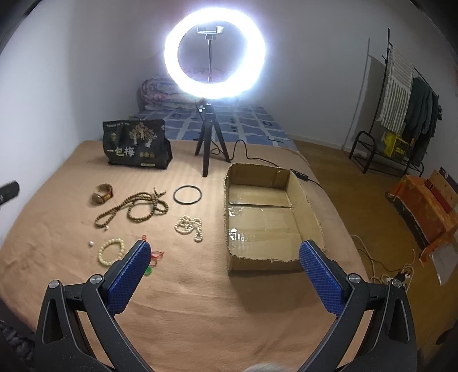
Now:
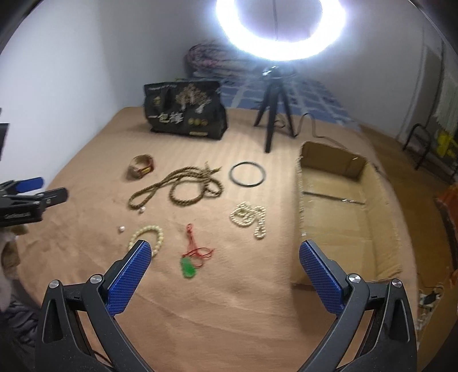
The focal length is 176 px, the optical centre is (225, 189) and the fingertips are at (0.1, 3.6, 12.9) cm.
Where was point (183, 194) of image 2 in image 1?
[137, 213]
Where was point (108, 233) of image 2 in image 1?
[80, 248]
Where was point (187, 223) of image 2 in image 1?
[142, 235]
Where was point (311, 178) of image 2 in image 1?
[239, 192]
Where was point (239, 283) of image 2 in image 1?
[186, 275]
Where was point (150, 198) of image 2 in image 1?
[112, 218]
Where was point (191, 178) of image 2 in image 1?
[143, 201]
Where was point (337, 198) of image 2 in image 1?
[264, 205]
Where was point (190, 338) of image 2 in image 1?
[154, 323]
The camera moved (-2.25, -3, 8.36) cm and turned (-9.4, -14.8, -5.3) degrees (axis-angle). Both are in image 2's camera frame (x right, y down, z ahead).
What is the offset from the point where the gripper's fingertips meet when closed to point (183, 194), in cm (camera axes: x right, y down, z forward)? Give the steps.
In image 1: (137, 213)
Lens distortion: too large to triangulate
Estimated depth ≈ 31.4 cm
Right of the camera = (x - centre x) · depth / focal length = (183 - 225) · 31.4 / 176 = -7.5 cm
Down from the camera = (y - centre y) · depth / focal length = (194 - 189) · 31.4 / 176 = 0.9 cm
From the fingertips = (right, down, depth) - fingertips = (-7.5, 0.9, 31.4) - (0.1, 3.6, 12.9) = (-7.6, -2.7, 18.5) cm
Between the fingers? no
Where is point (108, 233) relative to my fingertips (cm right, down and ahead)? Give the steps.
In image 1: (80, 248)
Lens distortion: too large to triangulate
Estimated depth ≈ 25.6 cm
Right of the camera ≈ -20.7 cm
Down from the camera ≈ 7.8 cm
From the fingertips = (right, down, depth) - fingertips = (-20.7, 7.8, 25.6) - (0.1, 3.6, 12.9) = (-20.8, 4.2, 12.7) cm
Between the fingers? no
